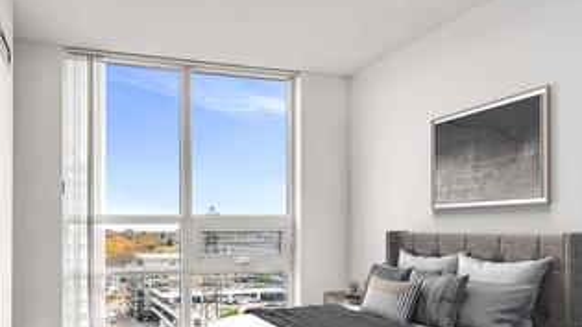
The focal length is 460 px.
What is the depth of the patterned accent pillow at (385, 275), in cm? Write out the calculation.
Endpoints: (365, 280), (411, 271)
Real size: about 35.8 cm
Size in the image = sqrt((411 - 365)^2 + (280 - 271)^2) = 47 px
Distance = focal length * real size / size in the image = 460 * 35.8 / 47 = 350.4 cm
